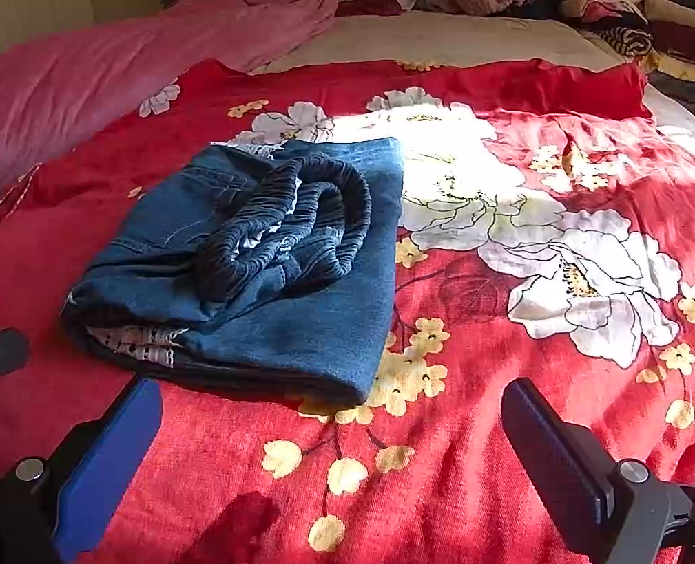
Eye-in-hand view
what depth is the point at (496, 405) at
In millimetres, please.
Somewhere near 186 millimetres.
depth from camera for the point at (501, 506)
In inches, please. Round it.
Looks like 6 inches.
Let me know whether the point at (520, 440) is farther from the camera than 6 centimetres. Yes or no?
yes
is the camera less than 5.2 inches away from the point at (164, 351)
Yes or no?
no
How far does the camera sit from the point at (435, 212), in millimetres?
Looks like 306 millimetres.
